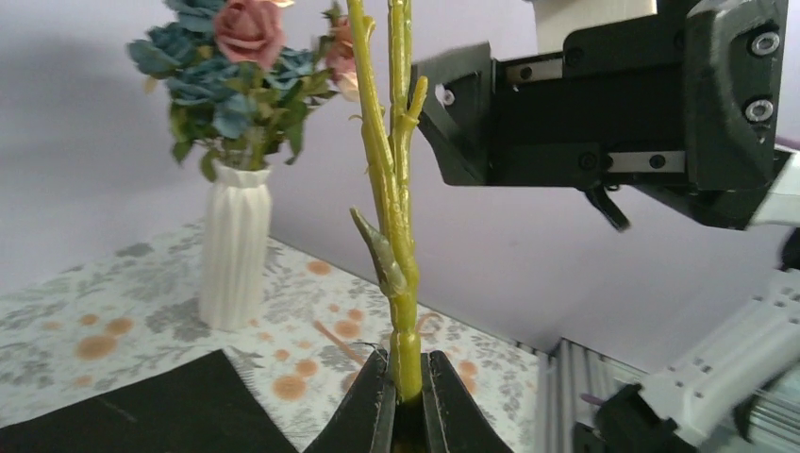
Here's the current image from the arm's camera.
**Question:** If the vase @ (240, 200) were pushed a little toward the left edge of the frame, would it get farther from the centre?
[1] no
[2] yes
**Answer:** [2]

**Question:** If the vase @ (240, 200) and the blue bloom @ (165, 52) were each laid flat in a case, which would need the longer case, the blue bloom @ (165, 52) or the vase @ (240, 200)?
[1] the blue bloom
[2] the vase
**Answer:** [2]

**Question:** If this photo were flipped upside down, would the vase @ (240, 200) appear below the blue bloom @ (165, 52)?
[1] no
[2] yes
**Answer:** [1]

